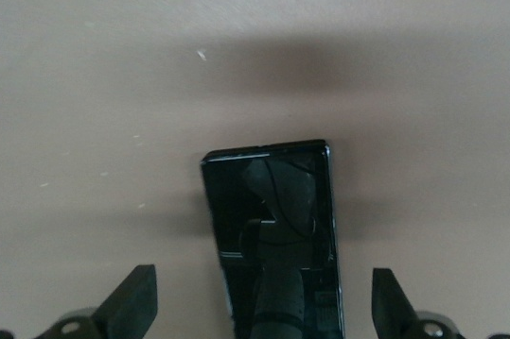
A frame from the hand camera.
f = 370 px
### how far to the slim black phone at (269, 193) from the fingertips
52 mm

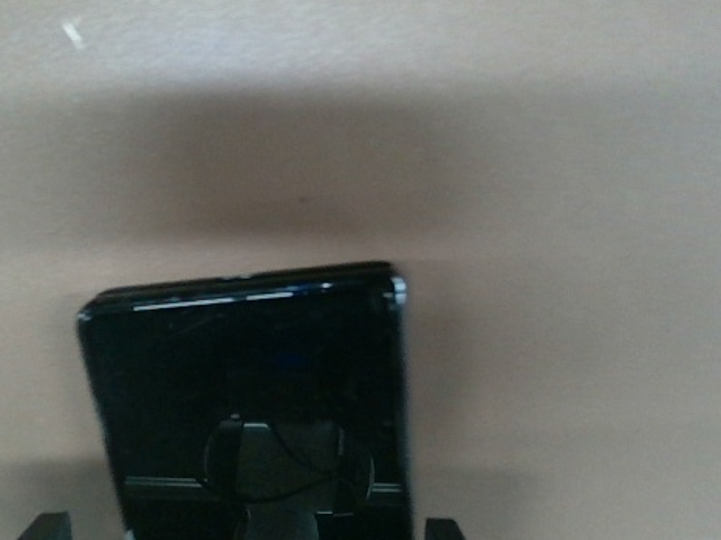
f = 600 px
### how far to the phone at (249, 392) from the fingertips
53 mm

